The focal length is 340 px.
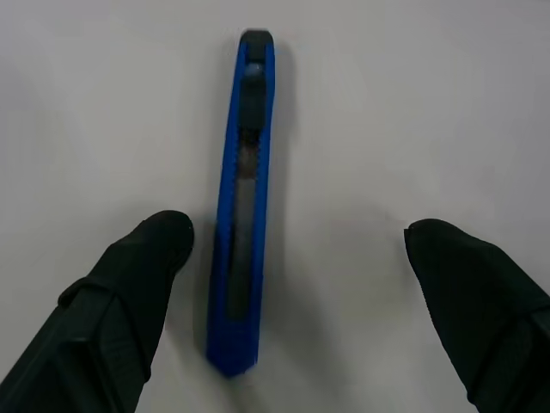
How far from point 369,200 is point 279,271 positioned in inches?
1.49

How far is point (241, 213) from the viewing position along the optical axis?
0.11m

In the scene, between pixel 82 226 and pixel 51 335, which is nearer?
pixel 51 335

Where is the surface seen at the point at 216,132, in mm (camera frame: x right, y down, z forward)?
(-20, -27, 118)

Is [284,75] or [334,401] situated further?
[284,75]

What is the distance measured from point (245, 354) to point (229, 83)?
9.3 centimetres

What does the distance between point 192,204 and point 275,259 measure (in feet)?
0.10

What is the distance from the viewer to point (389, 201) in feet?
0.36

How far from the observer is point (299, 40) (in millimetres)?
133

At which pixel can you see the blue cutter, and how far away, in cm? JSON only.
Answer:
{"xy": [244, 197], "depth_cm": 10.8}

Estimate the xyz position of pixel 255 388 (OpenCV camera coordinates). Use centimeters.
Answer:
(-0.5, 5.1, 9.5)

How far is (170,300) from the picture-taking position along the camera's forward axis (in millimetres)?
100

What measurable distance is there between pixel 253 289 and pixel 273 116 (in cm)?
6.1

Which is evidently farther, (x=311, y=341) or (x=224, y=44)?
(x=224, y=44)

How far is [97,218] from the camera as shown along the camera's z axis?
106 millimetres

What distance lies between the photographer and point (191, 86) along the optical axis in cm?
12.4

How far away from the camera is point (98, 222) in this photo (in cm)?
10.6

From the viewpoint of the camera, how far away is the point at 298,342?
0.10 m
